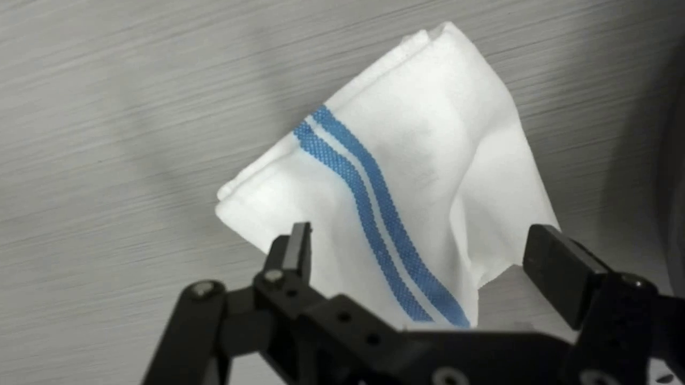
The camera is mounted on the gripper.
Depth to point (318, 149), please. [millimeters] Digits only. 207
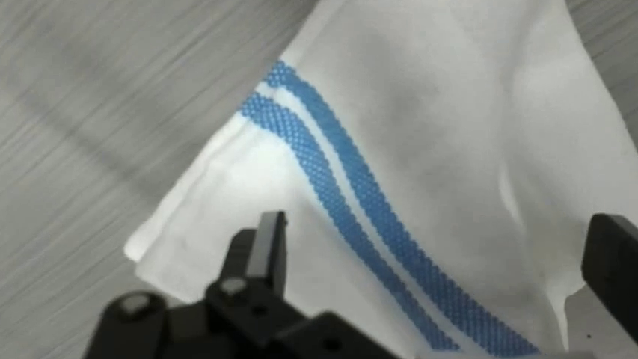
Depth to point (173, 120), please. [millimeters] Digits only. 192
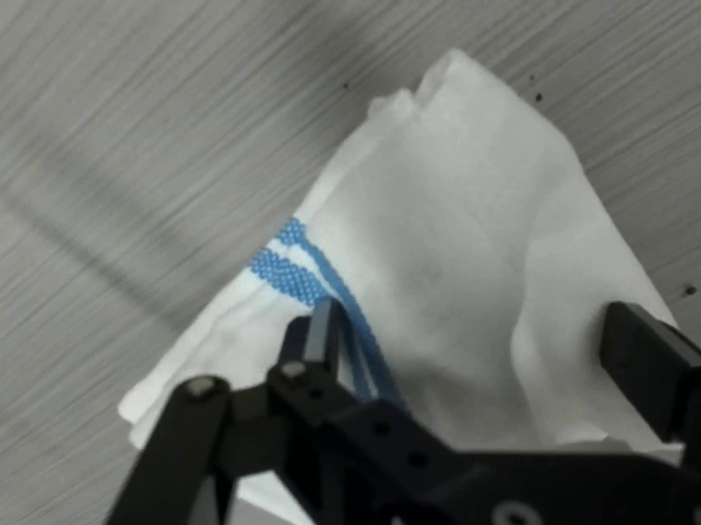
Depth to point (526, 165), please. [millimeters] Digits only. 142
